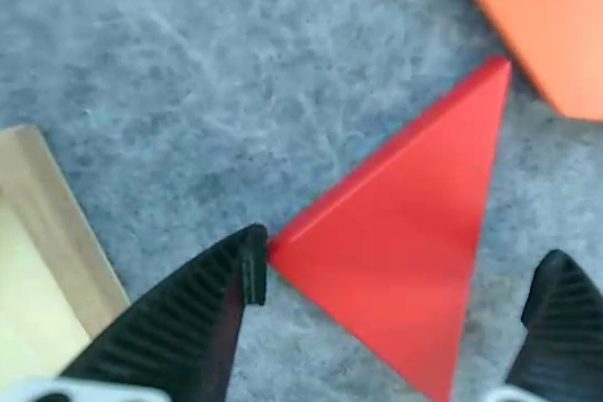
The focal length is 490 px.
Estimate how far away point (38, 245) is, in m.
0.117
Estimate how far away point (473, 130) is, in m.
0.102
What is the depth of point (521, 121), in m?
0.109
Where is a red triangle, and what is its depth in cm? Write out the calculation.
Location: (380, 251)
Endpoints: (316, 202), (479, 233)
Apparent span = sqrt((479 - 316)^2 + (233 - 202)^2) = 166 px
Actual span ≈ 3.8 cm
Depth = focal length * actual span / apparent span = 490 * 3.8 / 166 = 11.2 cm
